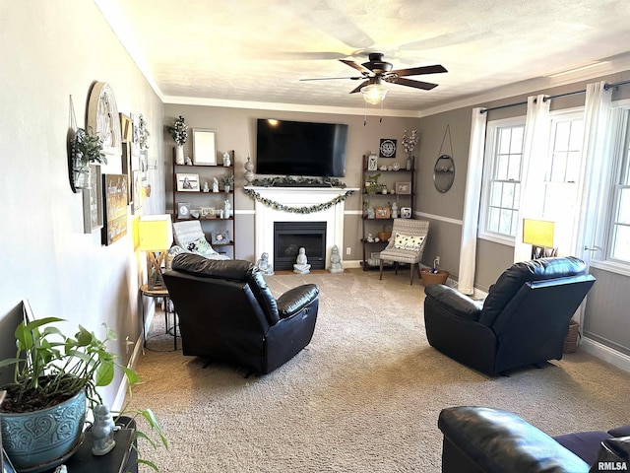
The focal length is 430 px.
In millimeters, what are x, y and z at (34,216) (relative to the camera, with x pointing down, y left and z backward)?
(-69, 957, -1465)

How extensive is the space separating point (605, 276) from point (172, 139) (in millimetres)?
5467

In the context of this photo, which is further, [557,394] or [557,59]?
[557,59]

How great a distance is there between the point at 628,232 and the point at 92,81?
4214 mm

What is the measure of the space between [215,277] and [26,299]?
165 cm

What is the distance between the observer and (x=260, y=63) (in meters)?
4.00

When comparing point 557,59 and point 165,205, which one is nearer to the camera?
point 557,59

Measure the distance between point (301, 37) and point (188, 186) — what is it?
3.58m

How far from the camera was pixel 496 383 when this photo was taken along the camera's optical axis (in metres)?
3.24

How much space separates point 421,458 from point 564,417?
1.14 meters

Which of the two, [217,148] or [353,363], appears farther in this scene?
[217,148]

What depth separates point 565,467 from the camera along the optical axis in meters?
1.27

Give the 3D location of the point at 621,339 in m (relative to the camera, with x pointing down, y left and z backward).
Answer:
(0.88, -2.61, -3.65)

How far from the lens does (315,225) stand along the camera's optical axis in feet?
22.5

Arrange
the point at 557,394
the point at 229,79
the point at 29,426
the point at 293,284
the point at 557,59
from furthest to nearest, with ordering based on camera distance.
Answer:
the point at 293,284 > the point at 229,79 > the point at 557,59 > the point at 557,394 > the point at 29,426

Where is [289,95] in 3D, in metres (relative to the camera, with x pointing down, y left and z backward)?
(-1.88, 0.33, -5.71)

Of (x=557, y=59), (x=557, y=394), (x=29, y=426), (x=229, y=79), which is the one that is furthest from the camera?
(x=229, y=79)

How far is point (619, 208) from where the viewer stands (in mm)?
3752

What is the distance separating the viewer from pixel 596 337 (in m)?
3.88

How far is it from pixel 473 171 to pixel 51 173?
16.1 ft

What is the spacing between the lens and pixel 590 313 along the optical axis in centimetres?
394

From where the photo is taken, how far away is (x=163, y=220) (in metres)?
3.61

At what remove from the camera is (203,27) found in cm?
303
